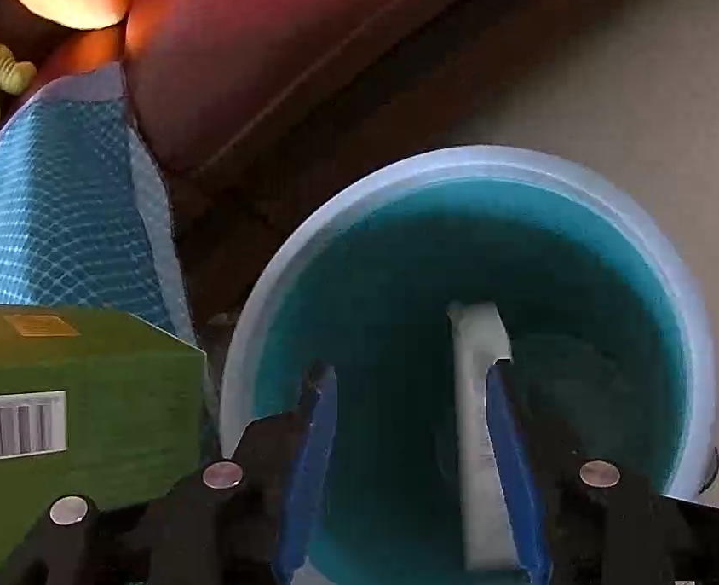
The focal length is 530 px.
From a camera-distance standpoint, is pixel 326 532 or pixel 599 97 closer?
pixel 326 532

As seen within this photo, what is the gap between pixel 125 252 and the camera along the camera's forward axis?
382mm

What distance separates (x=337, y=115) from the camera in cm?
57.3

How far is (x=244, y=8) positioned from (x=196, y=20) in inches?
2.53

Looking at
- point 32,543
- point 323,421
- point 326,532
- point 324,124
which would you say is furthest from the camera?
point 324,124

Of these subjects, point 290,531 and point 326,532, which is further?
point 326,532

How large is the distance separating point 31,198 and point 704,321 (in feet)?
1.493

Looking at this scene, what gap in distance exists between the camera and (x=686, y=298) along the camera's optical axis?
0.572ft

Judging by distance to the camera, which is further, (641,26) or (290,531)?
(641,26)

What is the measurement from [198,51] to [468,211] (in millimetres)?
372

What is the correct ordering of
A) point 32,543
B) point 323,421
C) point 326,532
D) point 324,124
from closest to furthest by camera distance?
point 32,543 → point 323,421 → point 326,532 → point 324,124

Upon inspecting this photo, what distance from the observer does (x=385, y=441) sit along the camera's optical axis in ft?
1.197

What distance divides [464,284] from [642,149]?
0.480 meters

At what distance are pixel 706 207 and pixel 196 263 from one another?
2.170 ft

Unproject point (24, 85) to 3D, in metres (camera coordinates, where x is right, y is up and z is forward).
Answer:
(-0.587, 0.333, 0.714)

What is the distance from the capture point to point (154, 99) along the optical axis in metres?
0.498

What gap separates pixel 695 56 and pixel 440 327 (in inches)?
25.73

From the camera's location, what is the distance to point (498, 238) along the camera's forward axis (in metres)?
0.292

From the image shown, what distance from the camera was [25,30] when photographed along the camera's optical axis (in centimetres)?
71.9

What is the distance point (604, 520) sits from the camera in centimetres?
6.7

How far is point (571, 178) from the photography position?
214mm

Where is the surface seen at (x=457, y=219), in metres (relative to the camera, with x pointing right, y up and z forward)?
(0.053, 0.040, 0.283)

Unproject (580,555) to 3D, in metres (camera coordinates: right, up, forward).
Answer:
(0.031, -0.039, 0.065)
